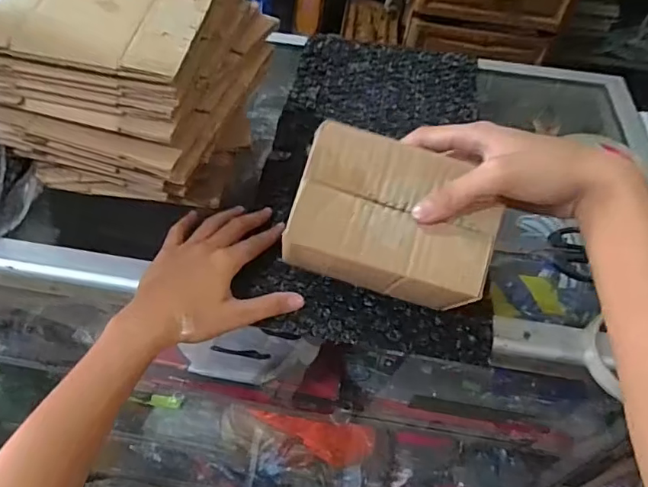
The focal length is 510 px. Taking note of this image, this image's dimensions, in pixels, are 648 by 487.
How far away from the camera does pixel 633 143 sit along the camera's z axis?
62.9cm

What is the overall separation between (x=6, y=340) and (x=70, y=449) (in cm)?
31.4

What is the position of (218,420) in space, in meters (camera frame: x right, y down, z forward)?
(-0.158, 0.263, 0.712)

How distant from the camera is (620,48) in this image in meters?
1.757

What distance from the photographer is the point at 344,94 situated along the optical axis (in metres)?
0.619

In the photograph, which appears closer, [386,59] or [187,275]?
[187,275]

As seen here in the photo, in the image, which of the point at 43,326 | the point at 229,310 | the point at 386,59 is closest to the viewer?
the point at 229,310

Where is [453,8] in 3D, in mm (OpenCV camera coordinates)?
(350, -641, 1539)

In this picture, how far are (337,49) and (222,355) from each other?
408mm

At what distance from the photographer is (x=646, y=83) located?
71.09 inches

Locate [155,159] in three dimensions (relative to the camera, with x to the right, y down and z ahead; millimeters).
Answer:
(-129, -61, 383)

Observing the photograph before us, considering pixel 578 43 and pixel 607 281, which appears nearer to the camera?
pixel 607 281

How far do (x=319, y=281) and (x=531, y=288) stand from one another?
0.797ft

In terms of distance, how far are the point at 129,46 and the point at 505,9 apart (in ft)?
4.612

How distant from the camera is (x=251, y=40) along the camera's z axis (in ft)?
1.598

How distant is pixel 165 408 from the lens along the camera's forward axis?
28.76 inches

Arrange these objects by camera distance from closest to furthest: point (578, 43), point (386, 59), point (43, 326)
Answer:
point (43, 326) → point (386, 59) → point (578, 43)

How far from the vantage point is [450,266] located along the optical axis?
1.081 ft

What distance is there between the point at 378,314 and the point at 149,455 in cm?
65.1

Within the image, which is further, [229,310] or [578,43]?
[578,43]

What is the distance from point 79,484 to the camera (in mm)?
317

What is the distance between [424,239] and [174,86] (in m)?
0.205

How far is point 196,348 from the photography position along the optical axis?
1.743ft
